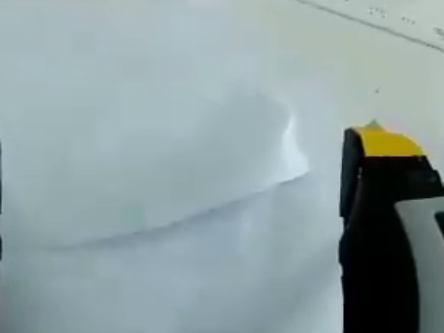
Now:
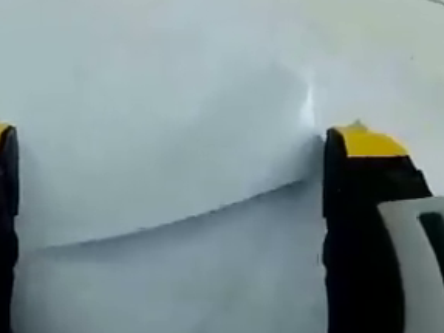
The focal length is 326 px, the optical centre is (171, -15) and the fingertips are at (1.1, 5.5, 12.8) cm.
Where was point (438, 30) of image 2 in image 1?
[405, 63]
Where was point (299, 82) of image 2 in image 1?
[281, 112]
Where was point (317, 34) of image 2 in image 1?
[299, 67]
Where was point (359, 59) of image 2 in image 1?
[333, 90]
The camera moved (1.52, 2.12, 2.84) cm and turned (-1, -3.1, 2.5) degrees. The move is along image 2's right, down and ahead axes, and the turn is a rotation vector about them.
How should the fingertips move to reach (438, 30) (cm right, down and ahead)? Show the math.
Same point in image 1: (405, 63)
Lens distortion: too large to triangulate
Depth ≈ 17.5 cm
Right of the camera ≈ 19.4 cm
Down from the camera ≈ 3.2 cm
From the fingertips = (right, down, depth) − fingertips = (19.4, 3.2, 17.5) − (1.1, 5.5, 12.8) = (18.3, -2.3, 4.7) cm
Would closing now pinch that exact spot? no
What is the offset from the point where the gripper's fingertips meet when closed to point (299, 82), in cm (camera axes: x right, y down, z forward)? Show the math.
Same point in image 1: (281, 112)
Lens distortion: too large to triangulate
Depth ≈ 14.5 cm
Right of the camera ≈ 6.2 cm
Down from the camera ≈ 4.7 cm
From the fingertips = (right, down, depth) − fingertips = (6.2, 4.7, 14.5) − (1.1, 5.5, 12.8) = (5.1, -0.8, 1.7) cm
Would closing now pinch that exact spot? no
